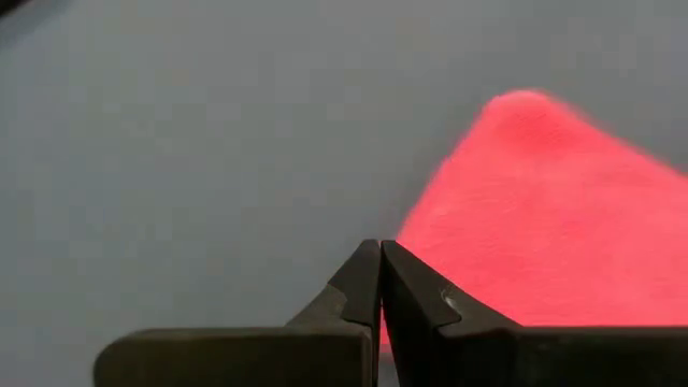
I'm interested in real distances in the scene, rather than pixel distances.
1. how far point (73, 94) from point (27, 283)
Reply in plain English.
11.2 cm or so.
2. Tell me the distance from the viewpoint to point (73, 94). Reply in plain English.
Point (73, 94) sits about 19.4 cm away.
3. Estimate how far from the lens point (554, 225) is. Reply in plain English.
16.2 cm.
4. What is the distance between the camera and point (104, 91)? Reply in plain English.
Its depth is about 19.6 cm.
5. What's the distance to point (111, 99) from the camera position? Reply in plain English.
About 19.3 cm from the camera.
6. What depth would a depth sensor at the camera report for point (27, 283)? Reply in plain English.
I'd estimate 13.8 cm.
